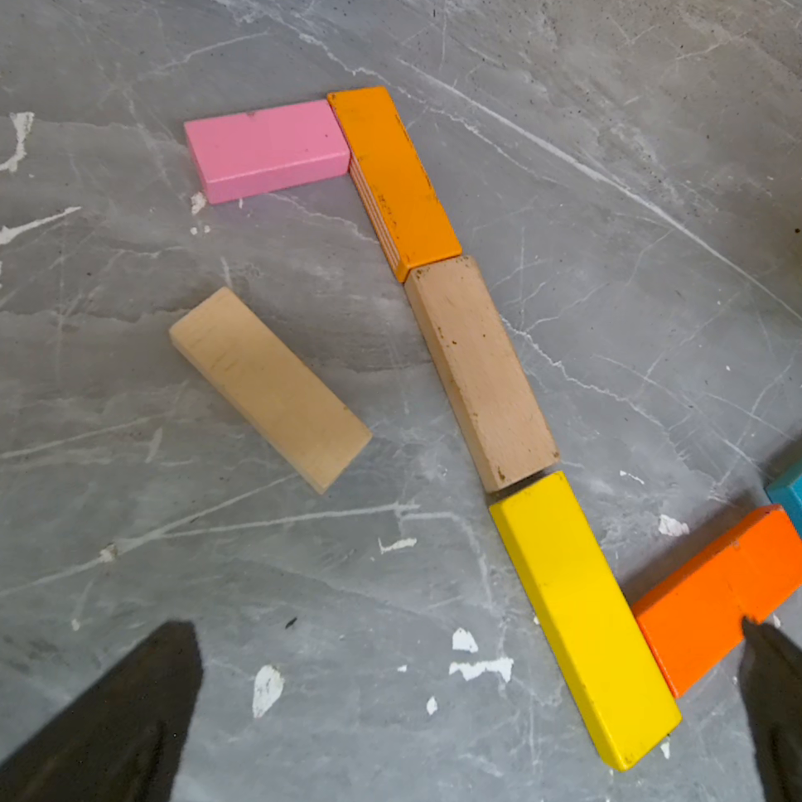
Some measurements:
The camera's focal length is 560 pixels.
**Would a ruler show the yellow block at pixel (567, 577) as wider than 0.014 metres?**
Yes.

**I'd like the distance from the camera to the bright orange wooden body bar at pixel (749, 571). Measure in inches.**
About 8.8 inches.

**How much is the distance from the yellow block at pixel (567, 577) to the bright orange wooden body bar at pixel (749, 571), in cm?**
About 8.2 centimetres.

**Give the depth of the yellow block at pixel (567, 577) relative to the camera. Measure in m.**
About 0.200 metres.

